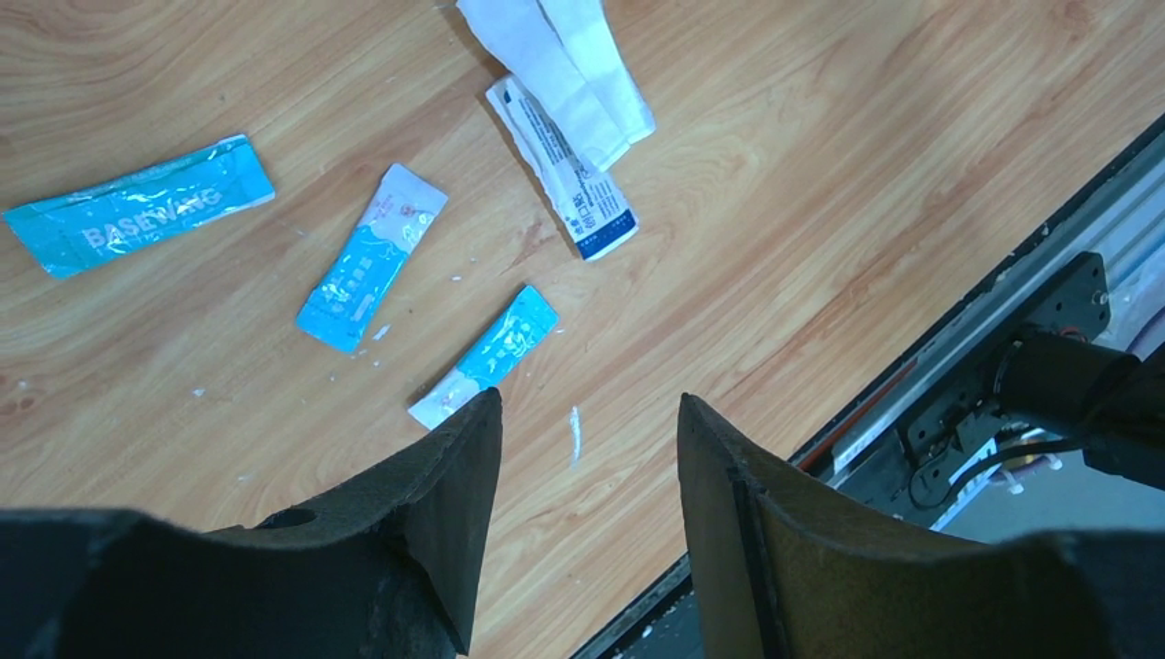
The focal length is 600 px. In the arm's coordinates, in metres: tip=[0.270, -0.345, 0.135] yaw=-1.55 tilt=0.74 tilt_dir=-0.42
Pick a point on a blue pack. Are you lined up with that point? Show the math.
Blue pack: at (87, 227)
Where the gripper would land if it went straight down: (483, 312)
Error right in the picture ≈ -0.134 m
Error up in the picture ≈ 0.038 m
Picture right, in the arm's axes = (cos(yaw), sin(yaw)) = (cos(-1.55), sin(-1.55)) = (0.021, -1.000)
Picture up, in the arm's axes = (-sin(yaw), cos(yaw)) = (1.000, 0.021)
Move = error right × picture right + error up × picture up = -0.134 × (0.021, -1.000) + 0.038 × (1.000, 0.021) = (0.035, 0.135) m
New position = tip + move = (0.270, -0.345) + (0.035, 0.135) = (0.305, -0.210) m
Length of the move = √(0.035² + 0.135²) = 0.139 m
Lined up (within 0.02 m)? 0.139 ≥ 0.02, so no
